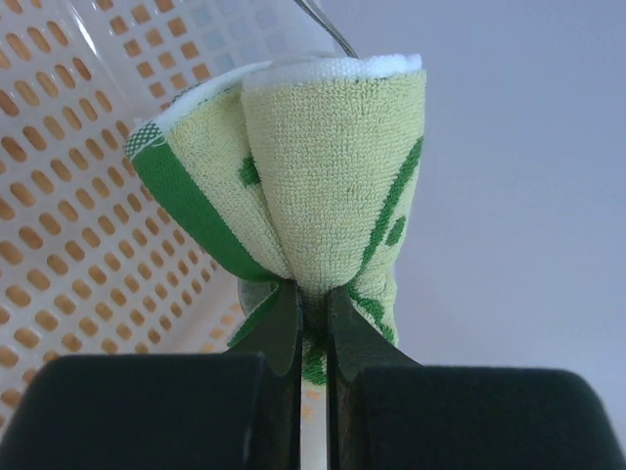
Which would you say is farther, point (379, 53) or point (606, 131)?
point (379, 53)

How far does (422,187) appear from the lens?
263 millimetres

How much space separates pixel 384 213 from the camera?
0.399ft

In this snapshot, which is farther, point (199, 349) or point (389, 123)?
point (199, 349)

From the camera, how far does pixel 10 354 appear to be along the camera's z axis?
15.9cm

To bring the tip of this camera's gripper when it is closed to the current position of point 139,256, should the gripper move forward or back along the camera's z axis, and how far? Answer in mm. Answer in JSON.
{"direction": "forward", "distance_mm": 58}

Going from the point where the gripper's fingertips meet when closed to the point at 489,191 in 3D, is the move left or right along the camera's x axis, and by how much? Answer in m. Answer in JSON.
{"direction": "right", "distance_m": 0.109}

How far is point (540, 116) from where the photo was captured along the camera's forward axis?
206 mm

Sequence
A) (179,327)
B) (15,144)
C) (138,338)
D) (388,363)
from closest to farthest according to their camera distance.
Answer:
(388,363)
(15,144)
(138,338)
(179,327)

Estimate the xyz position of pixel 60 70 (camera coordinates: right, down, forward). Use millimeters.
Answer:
(-121, -77, 175)

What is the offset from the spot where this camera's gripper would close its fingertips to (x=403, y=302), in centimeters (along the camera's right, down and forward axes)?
(7.4, 3.5, 18.2)

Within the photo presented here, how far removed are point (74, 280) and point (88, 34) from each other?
11.9 centimetres

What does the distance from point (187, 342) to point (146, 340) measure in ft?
0.087

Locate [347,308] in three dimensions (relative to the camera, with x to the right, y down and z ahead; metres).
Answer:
(0.008, 0.020, 0.110)

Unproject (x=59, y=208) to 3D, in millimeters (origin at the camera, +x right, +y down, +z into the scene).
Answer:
(-120, -14, 174)

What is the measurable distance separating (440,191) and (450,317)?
0.117 m

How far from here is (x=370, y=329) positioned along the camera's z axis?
0.095 meters

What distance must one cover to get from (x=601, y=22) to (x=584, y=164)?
0.071 metres

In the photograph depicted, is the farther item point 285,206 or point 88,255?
point 88,255

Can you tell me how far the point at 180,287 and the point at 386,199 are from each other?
15.6 centimetres

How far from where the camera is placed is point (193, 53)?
0.666 ft

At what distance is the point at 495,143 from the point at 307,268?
164 mm

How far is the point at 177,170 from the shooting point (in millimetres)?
113

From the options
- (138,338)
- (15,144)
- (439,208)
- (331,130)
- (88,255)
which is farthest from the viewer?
(439,208)

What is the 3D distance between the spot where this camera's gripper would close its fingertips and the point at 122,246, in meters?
0.115

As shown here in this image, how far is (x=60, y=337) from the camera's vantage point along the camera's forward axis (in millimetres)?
174

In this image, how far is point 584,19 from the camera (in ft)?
0.577
